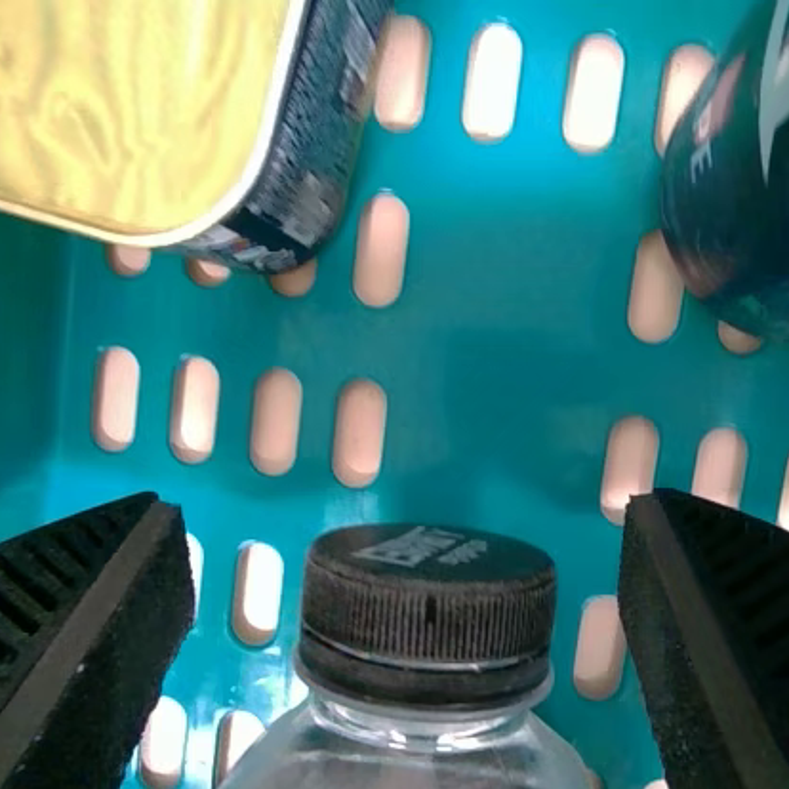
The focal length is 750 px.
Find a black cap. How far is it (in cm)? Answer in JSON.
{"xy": [427, 618], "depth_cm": 9.9}
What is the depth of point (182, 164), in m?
0.10
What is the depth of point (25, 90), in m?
0.10
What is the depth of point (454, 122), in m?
0.15
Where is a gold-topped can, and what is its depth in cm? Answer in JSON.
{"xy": [191, 124], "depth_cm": 10.3}
